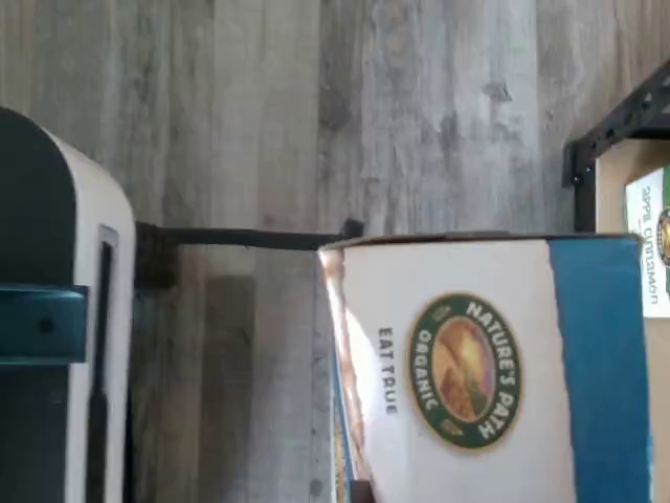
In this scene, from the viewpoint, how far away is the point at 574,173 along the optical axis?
0.666 m

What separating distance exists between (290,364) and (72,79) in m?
0.414

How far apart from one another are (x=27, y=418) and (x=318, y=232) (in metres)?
0.388

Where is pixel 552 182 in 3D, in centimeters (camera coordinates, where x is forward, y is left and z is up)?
(70.2, -23.1, 8.9)

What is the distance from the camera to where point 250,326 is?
0.693 metres

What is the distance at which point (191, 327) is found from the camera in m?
0.696

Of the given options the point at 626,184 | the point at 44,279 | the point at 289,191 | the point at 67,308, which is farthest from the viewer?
the point at 289,191

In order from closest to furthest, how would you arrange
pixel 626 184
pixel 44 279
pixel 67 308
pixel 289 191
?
pixel 67 308 → pixel 44 279 → pixel 626 184 → pixel 289 191

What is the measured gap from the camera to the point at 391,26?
73.1 centimetres

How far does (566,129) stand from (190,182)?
428 mm

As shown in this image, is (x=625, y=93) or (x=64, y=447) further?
(x=625, y=93)

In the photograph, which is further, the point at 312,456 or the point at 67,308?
the point at 312,456

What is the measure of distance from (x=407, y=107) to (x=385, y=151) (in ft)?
0.187

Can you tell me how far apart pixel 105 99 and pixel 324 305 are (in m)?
0.347

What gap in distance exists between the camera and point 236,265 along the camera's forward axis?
2.307ft

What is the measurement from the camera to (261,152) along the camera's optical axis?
0.719 m

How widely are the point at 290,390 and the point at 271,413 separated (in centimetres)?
3.1

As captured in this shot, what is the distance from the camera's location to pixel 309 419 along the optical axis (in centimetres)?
67.7

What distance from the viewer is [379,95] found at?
72.1cm

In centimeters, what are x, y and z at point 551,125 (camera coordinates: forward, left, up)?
(71.0, -23.2, 15.4)

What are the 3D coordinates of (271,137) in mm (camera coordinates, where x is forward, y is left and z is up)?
(721, 83, 143)

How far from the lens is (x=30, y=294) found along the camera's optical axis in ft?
1.163

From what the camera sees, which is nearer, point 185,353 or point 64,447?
point 64,447
